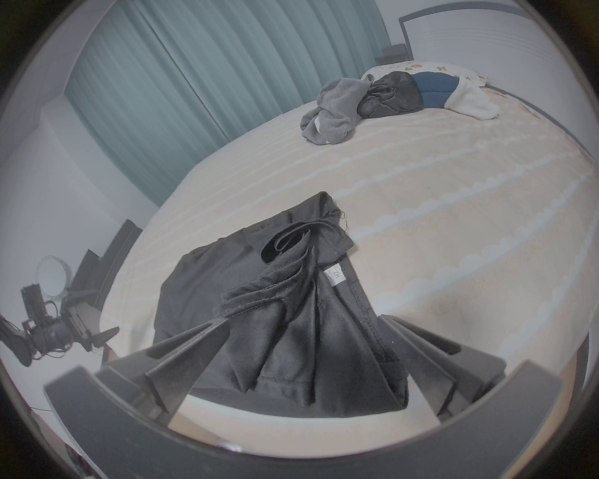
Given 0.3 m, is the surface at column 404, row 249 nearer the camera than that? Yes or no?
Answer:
Yes.
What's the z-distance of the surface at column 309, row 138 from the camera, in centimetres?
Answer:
I'd estimate 34.8 cm.
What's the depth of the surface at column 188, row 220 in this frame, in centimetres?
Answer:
Close to 41.6 cm.
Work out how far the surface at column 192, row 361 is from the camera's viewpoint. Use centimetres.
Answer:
It's 5.3 cm away.
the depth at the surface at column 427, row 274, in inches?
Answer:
About 4.4 in.
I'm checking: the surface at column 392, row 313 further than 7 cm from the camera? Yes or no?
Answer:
Yes.
